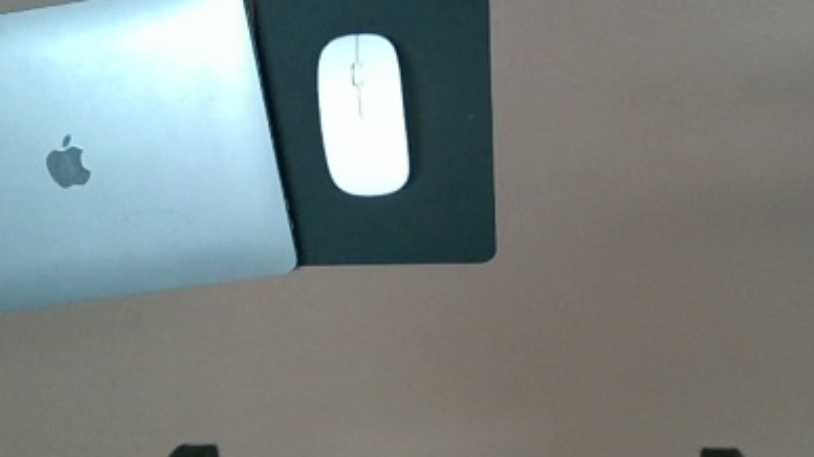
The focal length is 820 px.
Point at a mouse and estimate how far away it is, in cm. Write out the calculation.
Location: (361, 101)
Edge pixels: (354, 33), (370, 196)
Size in the image = sqrt((370 - 354)**2 + (196 - 33)**2) = 164 px
Real size ~ 11.6 cm
Distance = focal length * real size / size in the image = 820 * 11.6 / 164 = 58.0 cm
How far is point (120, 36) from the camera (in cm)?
56.1
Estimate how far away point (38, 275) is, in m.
0.602
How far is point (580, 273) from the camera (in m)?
0.599
